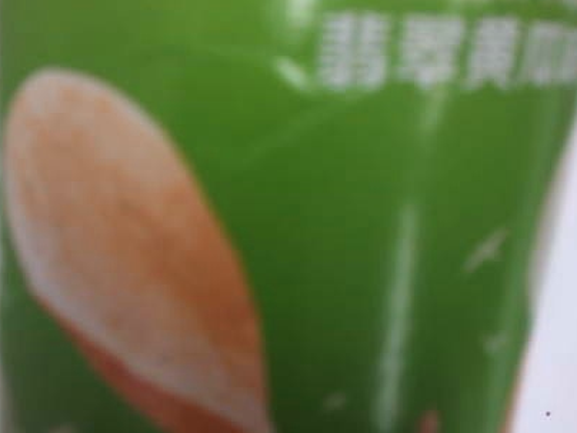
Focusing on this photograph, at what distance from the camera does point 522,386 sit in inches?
9.31

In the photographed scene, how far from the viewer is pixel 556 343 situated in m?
0.23

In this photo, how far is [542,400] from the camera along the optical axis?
23.7cm

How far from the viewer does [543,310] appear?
232mm

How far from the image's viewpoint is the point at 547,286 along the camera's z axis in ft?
0.76

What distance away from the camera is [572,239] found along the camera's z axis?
230 millimetres
